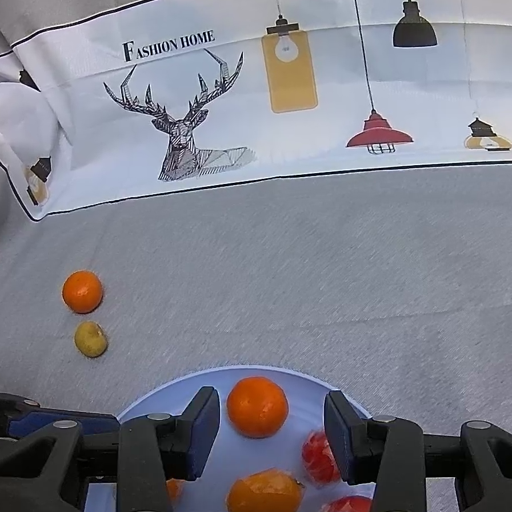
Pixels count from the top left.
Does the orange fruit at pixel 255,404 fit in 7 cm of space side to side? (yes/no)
Yes

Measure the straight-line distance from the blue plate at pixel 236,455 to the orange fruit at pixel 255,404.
3.9 cm

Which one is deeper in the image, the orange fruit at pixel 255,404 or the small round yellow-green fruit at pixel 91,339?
The small round yellow-green fruit

